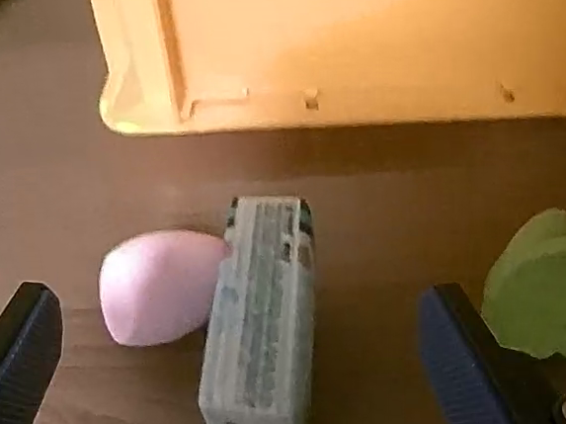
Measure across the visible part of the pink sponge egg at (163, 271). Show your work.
Physical size ≈ 3.8 cm
Opposite edges: (163, 230), (163, 342)
Apparent size = 342 - 230 = 112 px
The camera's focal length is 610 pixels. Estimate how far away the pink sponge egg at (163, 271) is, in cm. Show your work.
Depth = focal length × physical size / apparent size = 610 × 3.8 / 112 = 20.7 cm
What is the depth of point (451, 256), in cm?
22.4
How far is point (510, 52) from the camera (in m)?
0.254
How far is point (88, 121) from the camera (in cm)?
30.3
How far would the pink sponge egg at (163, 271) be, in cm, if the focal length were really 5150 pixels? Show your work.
Depth = focal length × physical size / apparent size = 5150 × 3.8 / 112 = 174.7 cm
